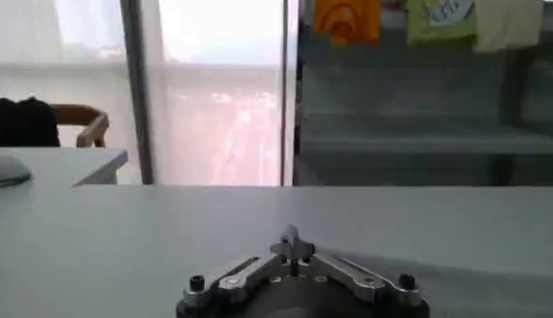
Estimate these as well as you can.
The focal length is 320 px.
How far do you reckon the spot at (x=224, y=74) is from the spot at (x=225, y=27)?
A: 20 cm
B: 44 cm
A
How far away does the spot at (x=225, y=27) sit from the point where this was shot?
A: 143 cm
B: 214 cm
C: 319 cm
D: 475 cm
A
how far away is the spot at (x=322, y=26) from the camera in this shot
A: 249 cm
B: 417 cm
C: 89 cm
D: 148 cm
C
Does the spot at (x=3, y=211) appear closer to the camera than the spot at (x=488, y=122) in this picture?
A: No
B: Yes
B
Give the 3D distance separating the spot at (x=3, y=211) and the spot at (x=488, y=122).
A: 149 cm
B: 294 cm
A
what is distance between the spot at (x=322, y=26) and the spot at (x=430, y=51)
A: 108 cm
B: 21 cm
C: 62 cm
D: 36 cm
C
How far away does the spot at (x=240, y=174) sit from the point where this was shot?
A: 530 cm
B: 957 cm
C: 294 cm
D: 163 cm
D
